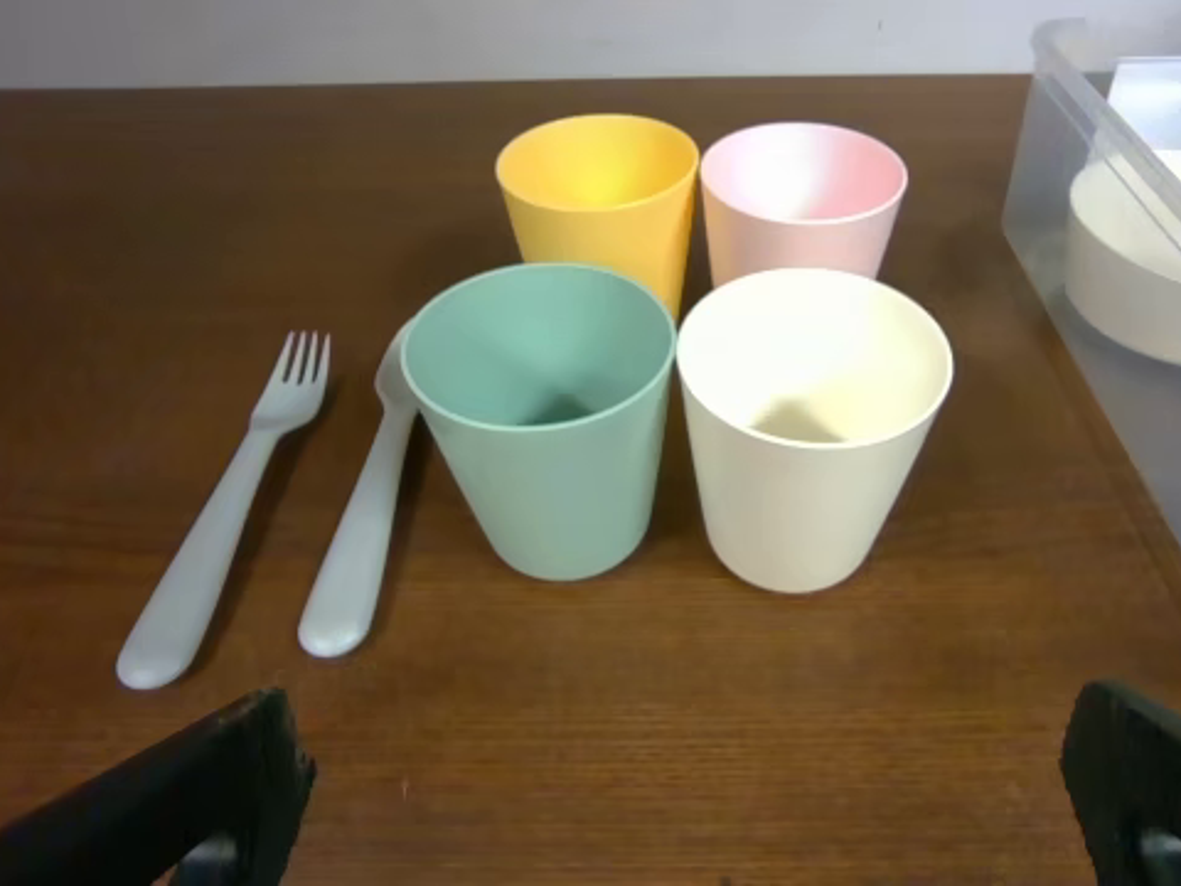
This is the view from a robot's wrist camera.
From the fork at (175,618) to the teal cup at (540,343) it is 14.6cm.
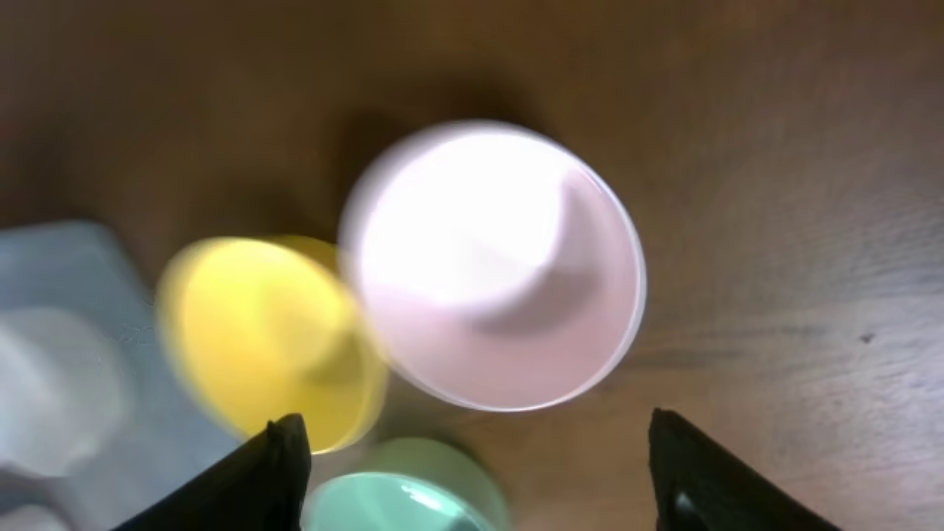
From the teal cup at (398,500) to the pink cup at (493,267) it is 18.1cm.
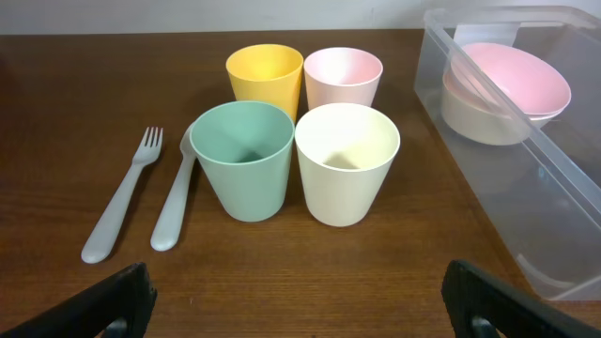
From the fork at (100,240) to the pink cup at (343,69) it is 28.2cm.
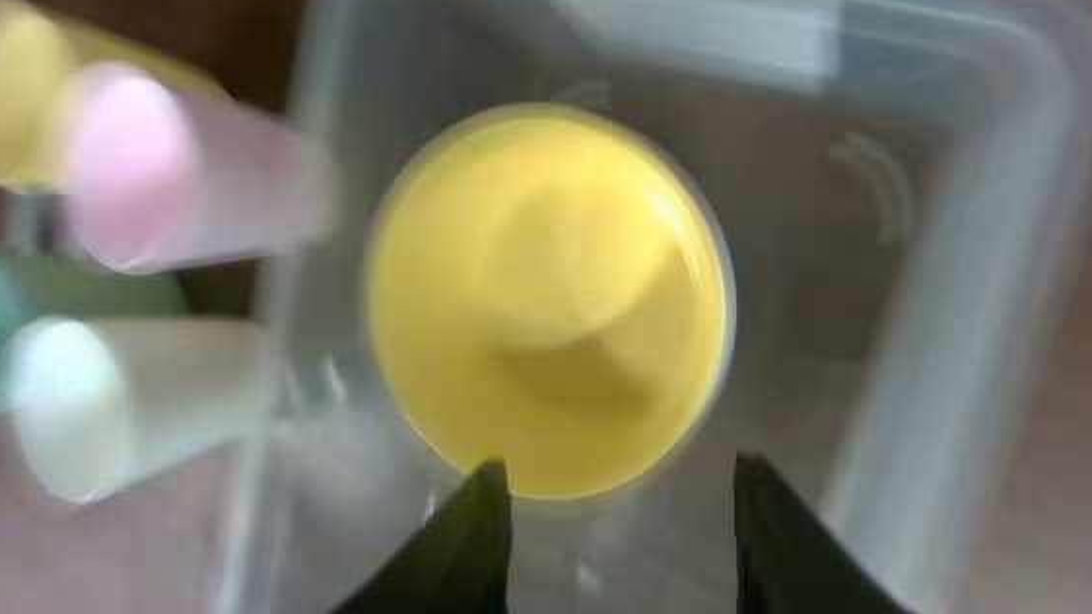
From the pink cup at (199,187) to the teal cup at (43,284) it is 12.0cm.
